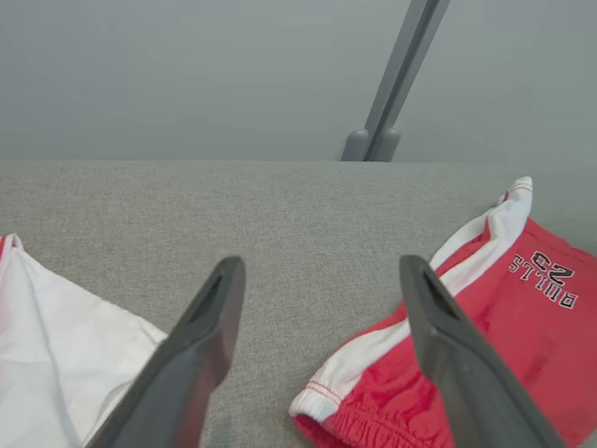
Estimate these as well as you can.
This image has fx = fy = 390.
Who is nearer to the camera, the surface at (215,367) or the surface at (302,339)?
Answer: surface at (215,367)
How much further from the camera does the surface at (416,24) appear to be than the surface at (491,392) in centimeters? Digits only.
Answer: 51.7
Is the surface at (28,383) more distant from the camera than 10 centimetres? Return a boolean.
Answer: true
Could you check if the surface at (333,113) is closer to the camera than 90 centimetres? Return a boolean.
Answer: true
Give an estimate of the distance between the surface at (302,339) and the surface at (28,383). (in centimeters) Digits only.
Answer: 14.2
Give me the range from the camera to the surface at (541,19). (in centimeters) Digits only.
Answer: 62.0
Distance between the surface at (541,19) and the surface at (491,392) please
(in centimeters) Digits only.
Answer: 77.1
